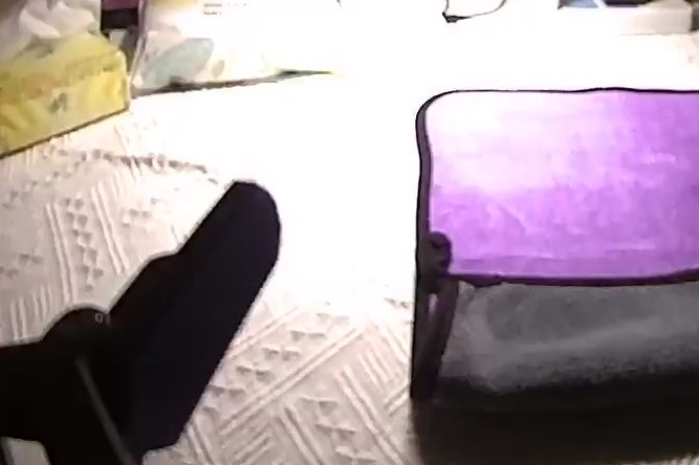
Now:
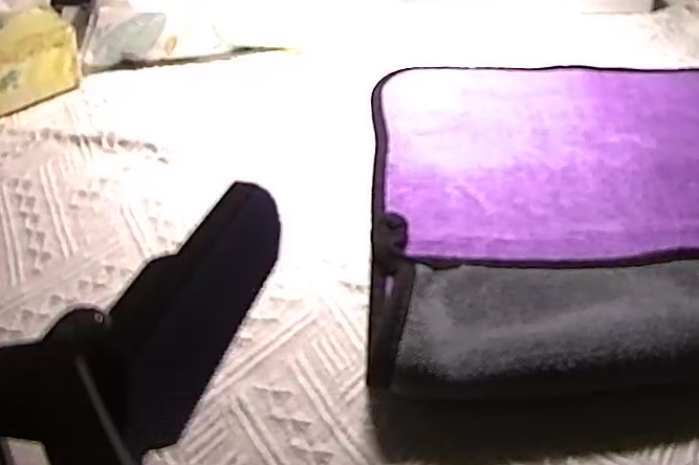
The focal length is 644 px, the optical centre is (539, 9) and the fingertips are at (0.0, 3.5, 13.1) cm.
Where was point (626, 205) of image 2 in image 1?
[660, 225]
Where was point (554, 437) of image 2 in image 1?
[588, 447]
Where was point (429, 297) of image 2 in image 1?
[470, 314]
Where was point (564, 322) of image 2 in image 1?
[597, 338]
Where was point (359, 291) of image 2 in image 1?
[404, 308]
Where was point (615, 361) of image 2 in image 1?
[646, 376]
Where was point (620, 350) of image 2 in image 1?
[651, 365]
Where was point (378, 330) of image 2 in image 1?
[422, 345]
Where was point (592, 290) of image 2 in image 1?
[625, 308]
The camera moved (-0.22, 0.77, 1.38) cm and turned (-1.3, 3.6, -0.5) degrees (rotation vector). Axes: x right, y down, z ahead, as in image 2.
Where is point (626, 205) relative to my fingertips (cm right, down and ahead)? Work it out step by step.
In image 1: (660, 225)
Lens distortion: too large to triangulate
Estimated depth: about 36.8 cm
Right of the camera: about 5.1 cm
Down from the camera: about 11.7 cm
From the fingertips = (right, down, depth) - fingertips = (5.1, 11.7, 36.8) - (0.0, 3.5, 13.1) = (5.1, 8.2, 23.7) cm
Would the fingertips close on that exact spot? no
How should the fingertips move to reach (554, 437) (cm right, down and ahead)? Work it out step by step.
In image 1: (588, 447)
Lens distortion: too large to triangulate
Estimated depth: about 22.2 cm
Right of the camera: about 0.6 cm
Down from the camera: about 17.6 cm
From the fingertips = (right, down, depth) - fingertips = (0.6, 17.6, 22.2) - (0.0, 3.5, 13.1) = (0.6, 14.1, 9.1) cm
Would the fingertips close on that exact spot? no
